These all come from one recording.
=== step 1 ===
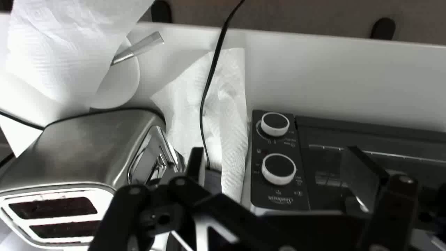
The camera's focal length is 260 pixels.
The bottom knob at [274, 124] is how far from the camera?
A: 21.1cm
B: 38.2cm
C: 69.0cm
B
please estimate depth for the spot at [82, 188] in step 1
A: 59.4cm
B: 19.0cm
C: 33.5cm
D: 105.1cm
C
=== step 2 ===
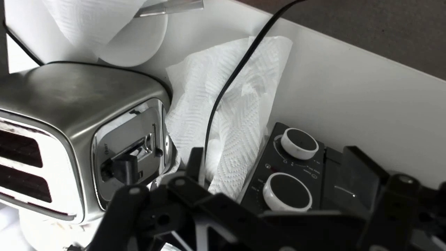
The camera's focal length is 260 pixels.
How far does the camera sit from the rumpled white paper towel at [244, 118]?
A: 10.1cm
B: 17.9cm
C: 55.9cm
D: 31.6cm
D
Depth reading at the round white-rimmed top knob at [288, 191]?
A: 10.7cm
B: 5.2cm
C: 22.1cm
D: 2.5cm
C
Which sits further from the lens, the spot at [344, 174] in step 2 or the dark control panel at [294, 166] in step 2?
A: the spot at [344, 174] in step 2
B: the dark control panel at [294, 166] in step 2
B
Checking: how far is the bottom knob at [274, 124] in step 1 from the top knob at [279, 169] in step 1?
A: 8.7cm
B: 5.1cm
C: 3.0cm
A
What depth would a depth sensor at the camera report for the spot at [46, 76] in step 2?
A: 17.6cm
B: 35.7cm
B
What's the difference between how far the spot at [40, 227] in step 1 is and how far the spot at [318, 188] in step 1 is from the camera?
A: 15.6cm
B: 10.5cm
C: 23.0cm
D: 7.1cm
D
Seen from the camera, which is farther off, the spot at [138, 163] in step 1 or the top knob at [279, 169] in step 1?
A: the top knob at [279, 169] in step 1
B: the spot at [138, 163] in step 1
B
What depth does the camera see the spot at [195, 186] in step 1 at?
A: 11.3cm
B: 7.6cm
A
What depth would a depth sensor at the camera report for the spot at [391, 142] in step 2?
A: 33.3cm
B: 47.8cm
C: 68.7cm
A
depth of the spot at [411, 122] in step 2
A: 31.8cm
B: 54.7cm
A
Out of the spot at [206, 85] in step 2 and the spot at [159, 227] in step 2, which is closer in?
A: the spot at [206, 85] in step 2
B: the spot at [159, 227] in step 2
B
